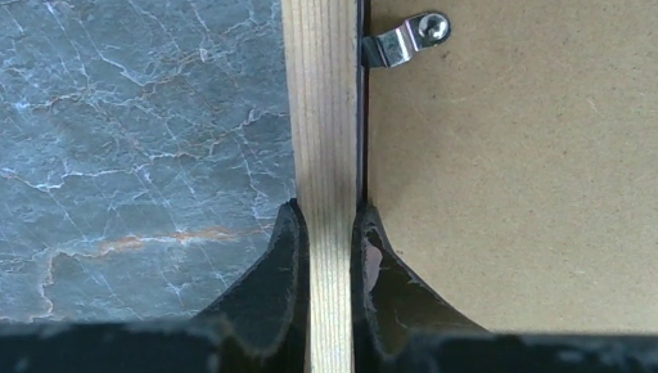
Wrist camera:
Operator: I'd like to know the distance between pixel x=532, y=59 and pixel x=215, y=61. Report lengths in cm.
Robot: About 7.5 centimeters apart.
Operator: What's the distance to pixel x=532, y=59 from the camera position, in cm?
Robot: 11.9 centimeters from the camera.
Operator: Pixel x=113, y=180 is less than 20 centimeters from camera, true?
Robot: Yes
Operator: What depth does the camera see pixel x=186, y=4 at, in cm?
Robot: It's 12.9 centimeters away.
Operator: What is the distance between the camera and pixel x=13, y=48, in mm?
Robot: Around 146 millimeters.
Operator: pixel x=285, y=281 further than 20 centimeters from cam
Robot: No
